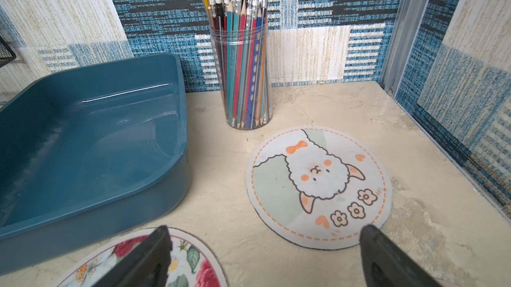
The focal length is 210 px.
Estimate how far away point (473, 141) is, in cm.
27.4
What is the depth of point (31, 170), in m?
0.29
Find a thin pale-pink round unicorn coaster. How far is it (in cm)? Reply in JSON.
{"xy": [321, 189], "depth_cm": 25.0}
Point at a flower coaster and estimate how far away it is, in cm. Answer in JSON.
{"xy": [196, 286], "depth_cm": 18.2}
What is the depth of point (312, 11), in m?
0.40
